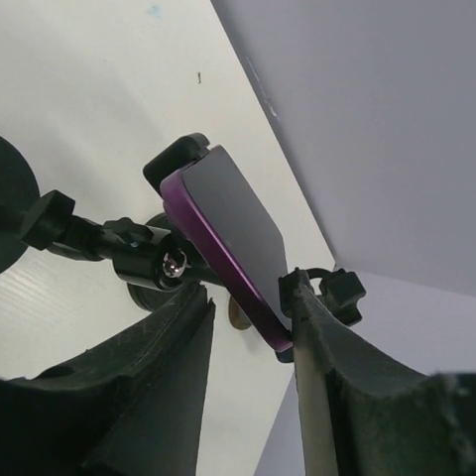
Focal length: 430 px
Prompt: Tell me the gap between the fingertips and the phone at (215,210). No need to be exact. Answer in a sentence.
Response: The phone at (215,210) is located 0.03 meters from the end effector's fingertips.

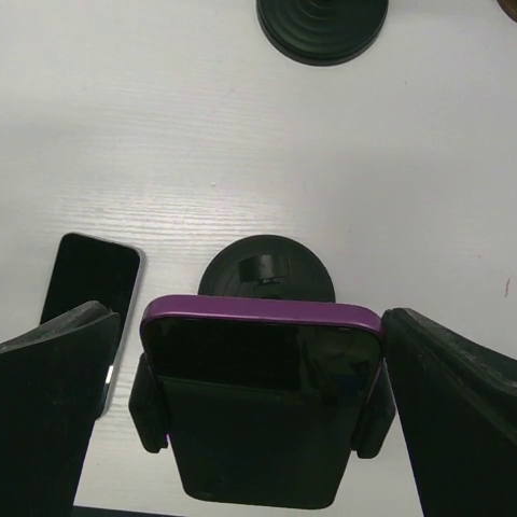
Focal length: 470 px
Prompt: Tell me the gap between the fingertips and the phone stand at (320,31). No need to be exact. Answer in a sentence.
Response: The phone stand at (320,31) is located 0.32 meters from the end effector's fingertips.

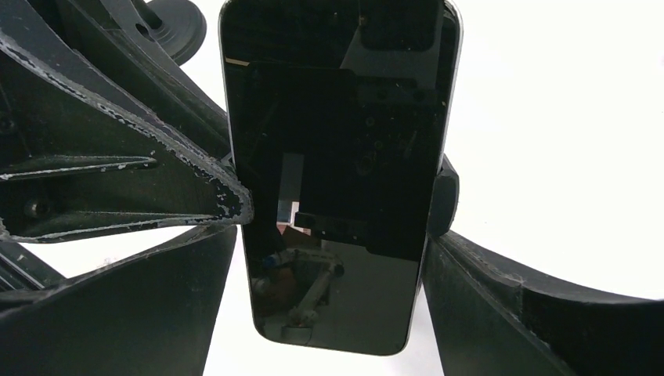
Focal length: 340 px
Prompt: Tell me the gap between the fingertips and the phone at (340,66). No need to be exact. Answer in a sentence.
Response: The phone at (340,66) is located 0.07 meters from the end effector's fingertips.

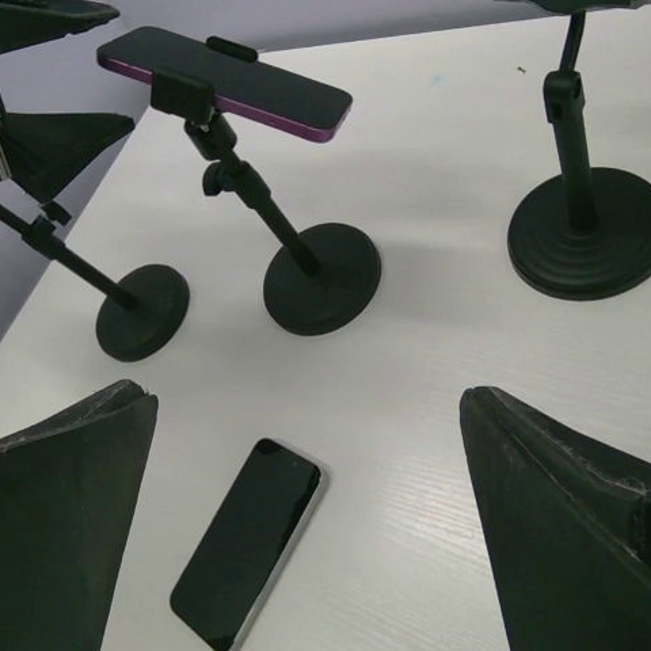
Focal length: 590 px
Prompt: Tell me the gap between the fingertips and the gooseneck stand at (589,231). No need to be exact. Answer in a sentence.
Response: The gooseneck stand at (589,231) is located 0.35 meters from the end effector's fingertips.

